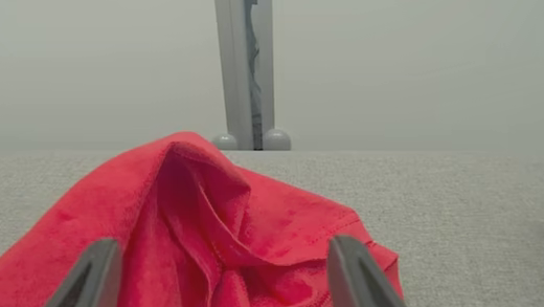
### How far from the camera would you say point (474,195) is in meters? Leave out the unit.
0.363

### Please report the distance between the lens and point (223,303). [meters] Leave out the unit.
0.213

### Estimate the distance between the camera and point (421,19). [meters] Leave out the unit.
0.657

### So how far away from us is point (294,300) in this picture in meters? Leave out the unit.
0.220

### How far into the scene is point (244,85), counting from the camera in meters? Leave out the unit.
0.711

### how far is it point (223,303) to point (421,19)
[meters] Leave out the unit.
0.533

### From where this photo was taken, how far away is point (293,49) in meters? Leave out the unit.
0.686

